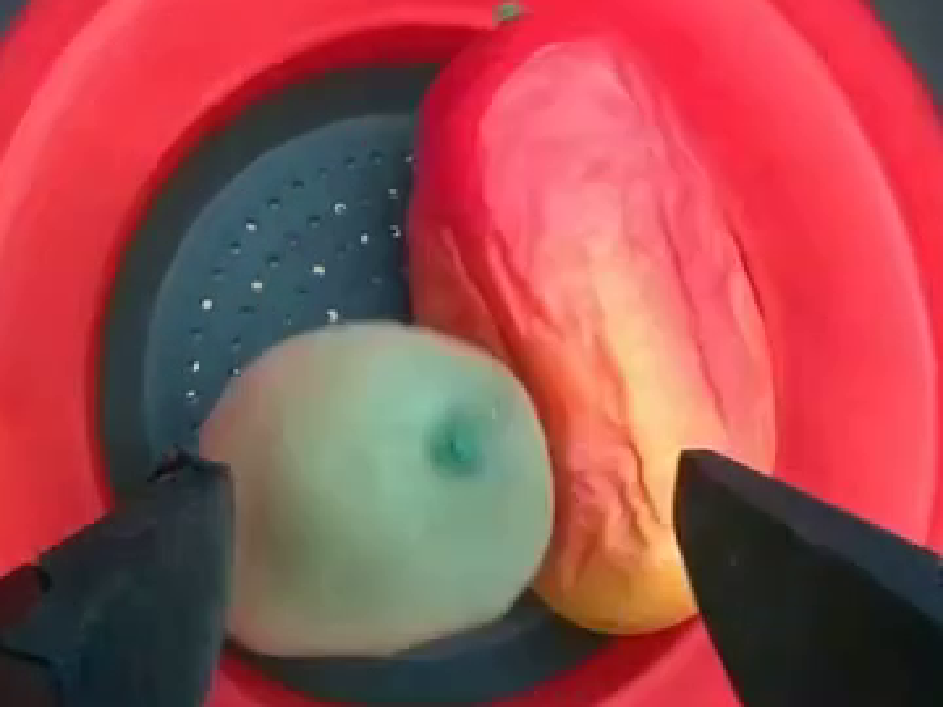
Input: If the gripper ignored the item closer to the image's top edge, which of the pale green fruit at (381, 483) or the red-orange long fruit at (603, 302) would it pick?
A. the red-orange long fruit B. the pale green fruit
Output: B
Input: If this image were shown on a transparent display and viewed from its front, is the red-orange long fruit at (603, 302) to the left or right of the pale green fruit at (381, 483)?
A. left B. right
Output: B
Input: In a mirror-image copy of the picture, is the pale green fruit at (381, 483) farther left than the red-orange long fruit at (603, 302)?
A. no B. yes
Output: A
